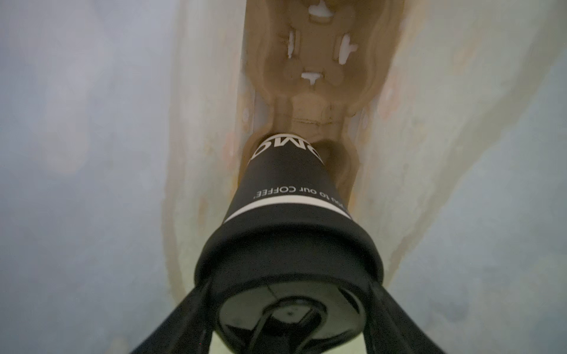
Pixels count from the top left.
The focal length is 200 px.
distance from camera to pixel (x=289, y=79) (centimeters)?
~17.8 cm
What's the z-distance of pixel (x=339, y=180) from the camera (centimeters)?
~19.8 cm
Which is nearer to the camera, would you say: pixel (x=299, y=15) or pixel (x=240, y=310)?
pixel (x=240, y=310)
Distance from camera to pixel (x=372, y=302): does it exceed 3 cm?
yes
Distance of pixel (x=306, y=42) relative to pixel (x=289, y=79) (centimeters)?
~3.1 cm
